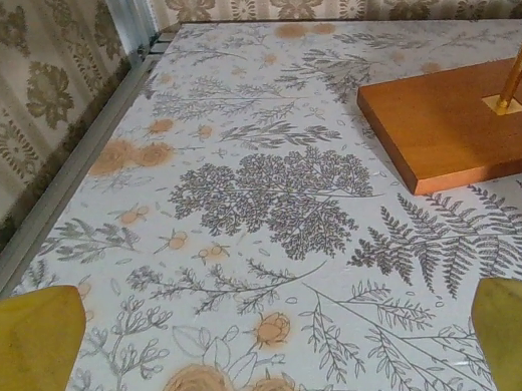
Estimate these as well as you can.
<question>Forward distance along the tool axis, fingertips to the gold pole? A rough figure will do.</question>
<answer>Approx. 0.24 meters</answer>
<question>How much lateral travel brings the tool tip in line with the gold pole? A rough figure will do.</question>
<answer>Right: 0.19 meters</answer>
